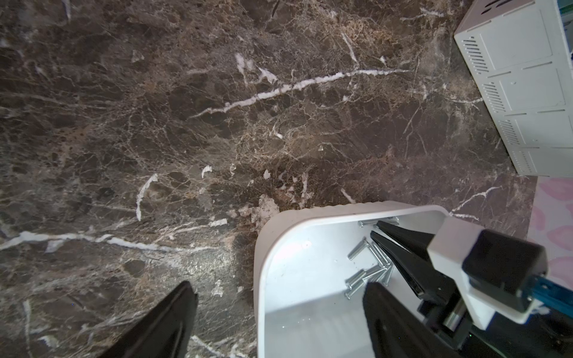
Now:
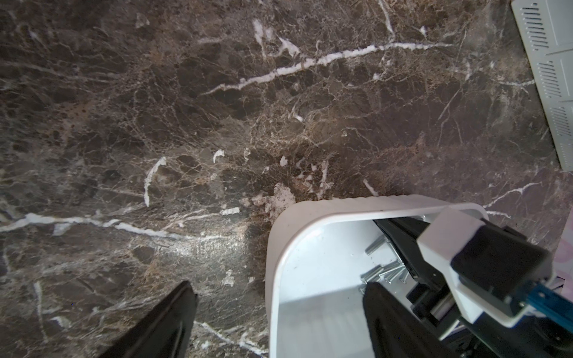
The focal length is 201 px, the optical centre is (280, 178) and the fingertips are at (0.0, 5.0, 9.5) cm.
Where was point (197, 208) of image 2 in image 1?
[187, 221]
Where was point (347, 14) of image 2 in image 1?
[316, 47]
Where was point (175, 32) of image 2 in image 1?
[167, 65]
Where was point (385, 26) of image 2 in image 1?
[349, 57]
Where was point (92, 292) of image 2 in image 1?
[82, 308]
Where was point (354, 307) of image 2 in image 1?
[341, 312]
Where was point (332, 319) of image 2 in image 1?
[319, 325]
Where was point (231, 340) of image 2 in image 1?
[222, 353]
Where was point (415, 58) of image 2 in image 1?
[378, 82]
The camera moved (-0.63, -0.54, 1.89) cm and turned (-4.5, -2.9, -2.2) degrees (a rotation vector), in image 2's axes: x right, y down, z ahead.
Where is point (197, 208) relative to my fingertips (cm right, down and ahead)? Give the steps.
Same point in image 1: (187, 221)
Lens distortion: small
Without the rotation = (187, 221) rotated by (4.5, 2.9, 2.2) degrees = (199, 201)
Parallax in y = 201 − 208 = -7 px, too small to triangulate
Depth by eye ≈ 18.0 cm
Right of the camera ≈ -7.4 cm
Down from the camera ≈ 2.5 cm
From the fingertips = (right, down, depth) − fingertips = (-7.4, 2.5, 18.0) − (0.0, 5.0, 9.5) = (-7.4, -2.5, 8.5) cm
Between the fingers? no
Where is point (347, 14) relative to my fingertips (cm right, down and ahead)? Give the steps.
Same point in image 1: (316, 47)
Lens distortion: small
Without the rotation = (316, 47) rotated by (4.5, 2.9, 2.2) degrees = (335, 23)
Parallax in x = 335 − 347 = -12 px
Pixels from centre = 335 − 280 = 55 px
Depth = (focal length × move right − pixels from centre × move ahead) / parallax = (201 × (-0.63) − 55 × 1.89) / (-12) = (-126.63 − 103.95) / (-12) = -230.58 / (-12) = 19.2 cm
Right of the camera ≈ 6.4 cm
Down from the camera ≈ -14.7 cm
From the fingertips = (right, down, depth) − fingertips = (6.4, -14.7, 19.2) − (0.0, 5.0, 9.5) = (6.4, -19.7, 9.7) cm
Between the fingers? no
